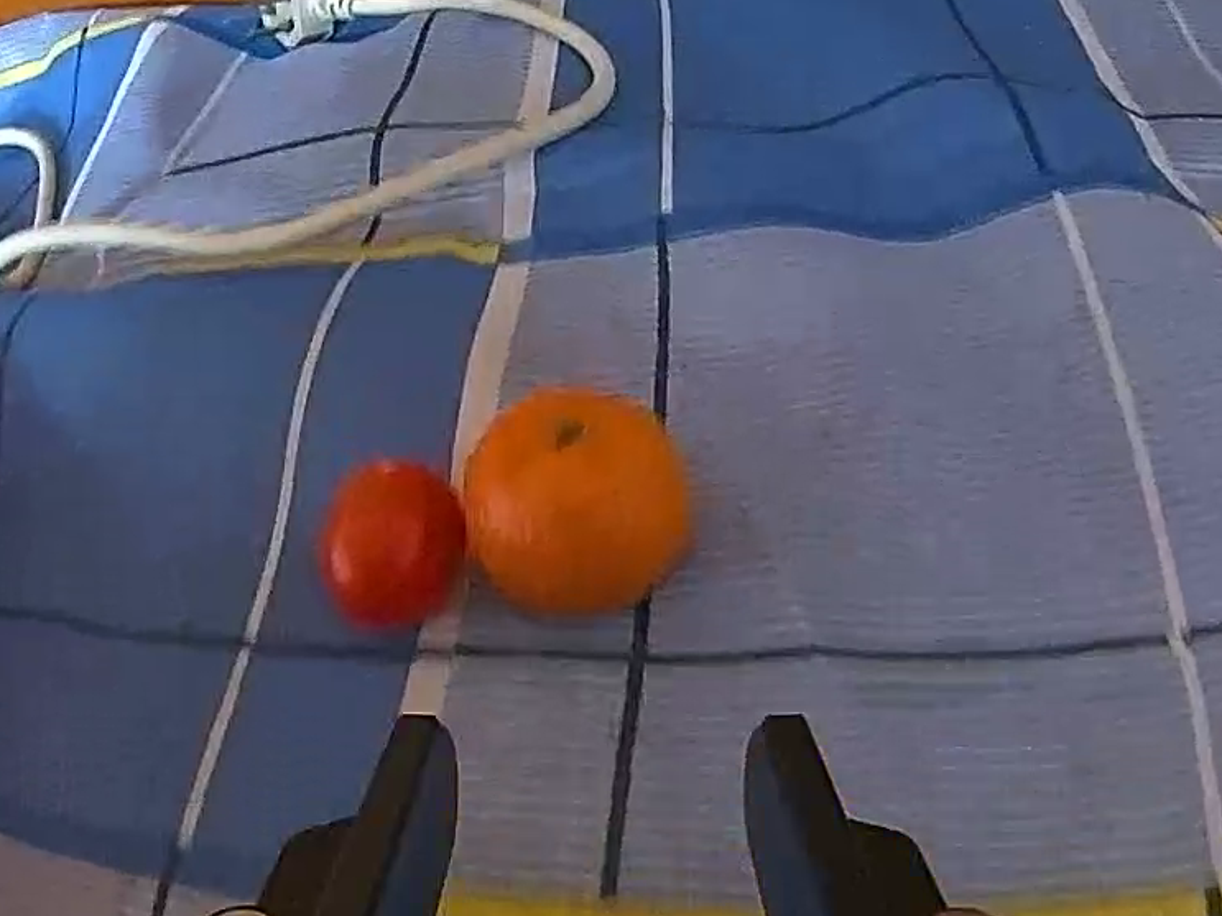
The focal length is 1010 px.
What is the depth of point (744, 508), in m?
0.18
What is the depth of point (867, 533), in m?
0.17
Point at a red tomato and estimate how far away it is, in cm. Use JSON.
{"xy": [392, 543], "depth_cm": 17.0}
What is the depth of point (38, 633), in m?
0.19
